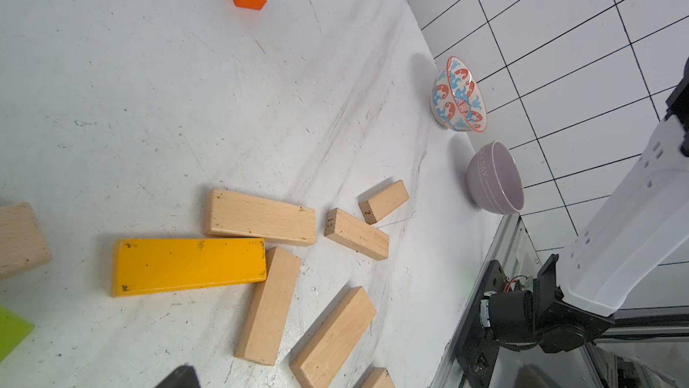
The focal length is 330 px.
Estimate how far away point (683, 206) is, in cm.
25.7
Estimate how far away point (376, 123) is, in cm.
41.7
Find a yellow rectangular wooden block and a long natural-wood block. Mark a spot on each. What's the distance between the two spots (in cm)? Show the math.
Yellow rectangular wooden block: pixel (155, 264), depth ≈ 19.1 cm
Long natural-wood block: pixel (318, 364), depth ≈ 25.0 cm
Gap in the image plane ≈ 12.2 cm
Depth gap = 25.0 - 19.1 = 5.9 cm
Total distance = √(gap in the image plane² + depth gap²) = √(12.2² + 5.9²) = 13.6 cm
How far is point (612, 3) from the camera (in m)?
0.492
